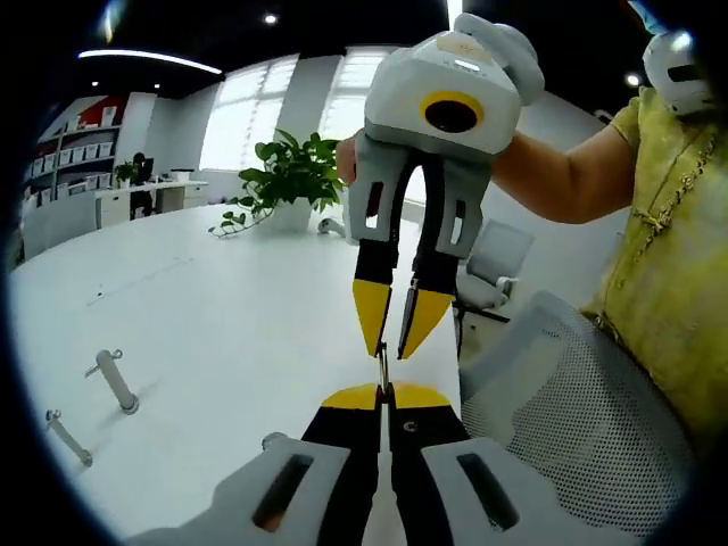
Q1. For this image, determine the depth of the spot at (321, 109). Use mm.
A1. Approx. 2138 mm

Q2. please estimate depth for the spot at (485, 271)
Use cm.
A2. Approx. 170.5 cm

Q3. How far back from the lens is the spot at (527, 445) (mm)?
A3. Approx. 150 mm

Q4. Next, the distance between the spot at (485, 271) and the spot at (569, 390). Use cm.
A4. Approx. 167.5 cm

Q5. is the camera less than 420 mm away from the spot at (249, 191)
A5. No

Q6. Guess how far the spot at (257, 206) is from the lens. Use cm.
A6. Approx. 63.9 cm

